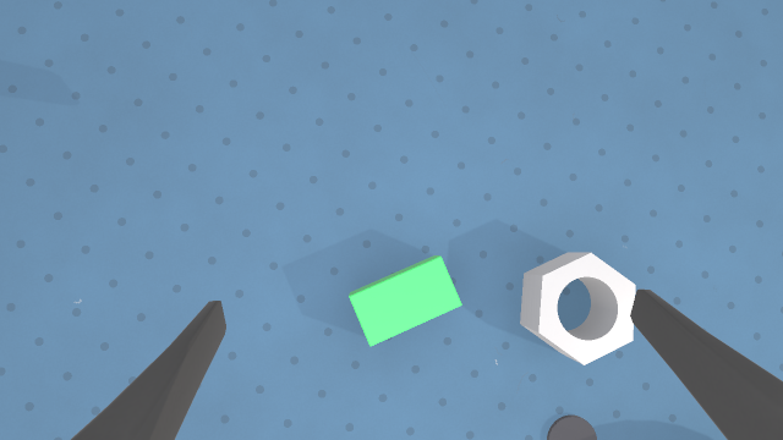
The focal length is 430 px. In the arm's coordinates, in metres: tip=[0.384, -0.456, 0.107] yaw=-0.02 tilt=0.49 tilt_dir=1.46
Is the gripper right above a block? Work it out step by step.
Block: pixel (404, 300)
Going straight down, the gripper lands at: (400, 283)
Offset right in the image: about 0.001 m
Offset up in the image: about -0.007 m
Image right, in the arm's axes = (cos(yaw), sin(yaw)) = (cos(-0.02), sin(-0.02)) = (1.000, -0.020)
Image up, in the arm's axes = (-sin(yaw), cos(yaw)) = (0.020, 1.000)
Move = offset right * image right + offset up * image up = 0.001 * (1.000, -0.020) + (-0.007) * (0.020, 1.000) = (0.001, -0.007) m
New position = tip + move = (0.384, -0.456) + (0.001, -0.007) = (0.385, -0.463) m
Distance to move = sqrt(0.001^2 + (-0.007)^2) = 0.007 m
Lined up (within 0.02 m)? 0.007 < 0.02, so yes
